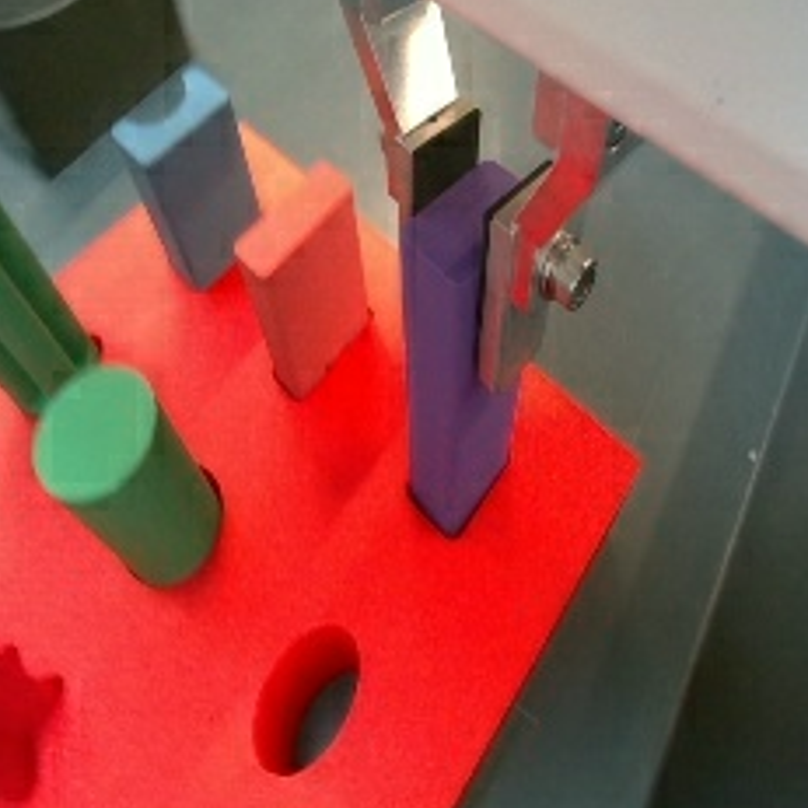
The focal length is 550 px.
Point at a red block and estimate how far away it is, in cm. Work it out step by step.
Pixel: (302, 271)
Edges: (252, 301), (361, 263)
Span in the image = √((361 − 252)² + (301 − 263)²) = 115 px
Real span ≈ 4.1 cm
Depth = focal length × real span ÷ span in the image = 550 × 4.1 ÷ 115 = 19.6 cm
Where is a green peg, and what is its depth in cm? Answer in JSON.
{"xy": [106, 449], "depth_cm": 14.5}
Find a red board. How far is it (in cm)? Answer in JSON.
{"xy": [152, 753], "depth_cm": 16.2}
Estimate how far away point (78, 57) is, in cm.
32.6
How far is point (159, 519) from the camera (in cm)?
16.1
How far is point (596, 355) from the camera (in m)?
0.280
